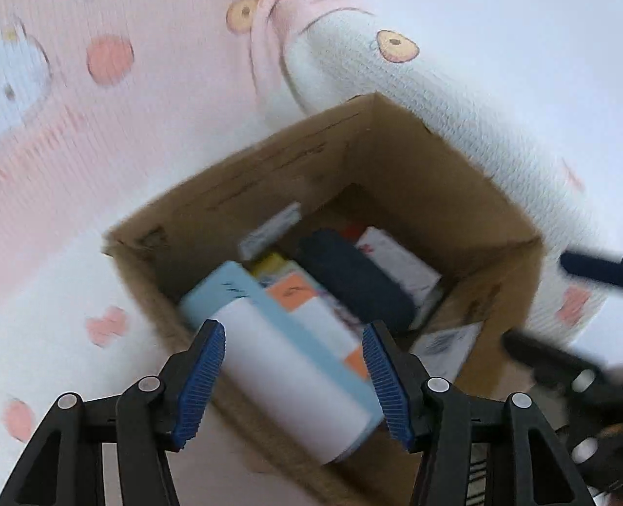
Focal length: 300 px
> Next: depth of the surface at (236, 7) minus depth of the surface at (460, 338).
0.082 m
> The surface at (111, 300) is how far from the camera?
0.326 m
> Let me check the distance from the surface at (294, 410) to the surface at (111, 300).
0.310 m
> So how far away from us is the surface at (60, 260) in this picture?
0.322 m
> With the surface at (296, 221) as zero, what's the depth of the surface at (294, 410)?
-0.203 m
